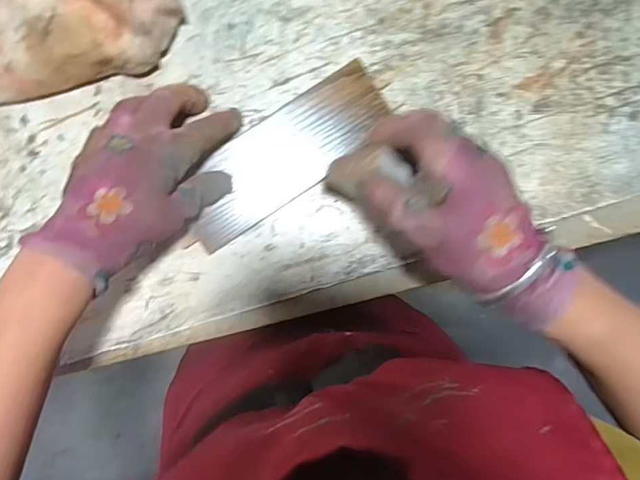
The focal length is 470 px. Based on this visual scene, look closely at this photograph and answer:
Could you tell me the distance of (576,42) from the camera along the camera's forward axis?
0.402m

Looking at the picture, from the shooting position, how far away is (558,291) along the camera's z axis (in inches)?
11.02

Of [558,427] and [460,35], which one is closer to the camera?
[558,427]

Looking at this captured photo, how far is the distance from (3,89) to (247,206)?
20.3 centimetres

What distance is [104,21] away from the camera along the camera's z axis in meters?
0.328

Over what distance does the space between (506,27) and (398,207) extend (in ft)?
0.709

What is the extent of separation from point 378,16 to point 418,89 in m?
0.067

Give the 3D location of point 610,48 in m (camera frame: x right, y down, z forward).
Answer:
(0.242, -0.161, 0.405)

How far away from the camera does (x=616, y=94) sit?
0.406 meters

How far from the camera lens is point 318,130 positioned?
1.252 ft

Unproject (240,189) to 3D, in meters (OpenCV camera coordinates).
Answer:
(-0.066, -0.041, 0.378)

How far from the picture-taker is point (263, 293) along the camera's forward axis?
38.7cm

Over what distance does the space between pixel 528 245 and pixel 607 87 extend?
0.216 metres

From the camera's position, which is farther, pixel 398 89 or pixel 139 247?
pixel 398 89

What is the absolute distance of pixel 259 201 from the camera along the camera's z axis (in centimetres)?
38.3

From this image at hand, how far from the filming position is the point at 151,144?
30.5 centimetres

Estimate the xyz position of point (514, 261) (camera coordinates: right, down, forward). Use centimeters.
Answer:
(11.3, 1.3, 28.0)

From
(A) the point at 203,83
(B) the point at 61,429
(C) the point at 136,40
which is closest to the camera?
(C) the point at 136,40

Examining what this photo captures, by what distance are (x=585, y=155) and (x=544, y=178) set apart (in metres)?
0.042

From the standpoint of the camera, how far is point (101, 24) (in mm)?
327

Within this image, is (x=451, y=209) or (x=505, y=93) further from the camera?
(x=505, y=93)

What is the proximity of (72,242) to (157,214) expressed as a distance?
0.182 ft

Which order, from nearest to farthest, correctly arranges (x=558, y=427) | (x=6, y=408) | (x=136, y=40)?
1. (x=558, y=427)
2. (x=6, y=408)
3. (x=136, y=40)
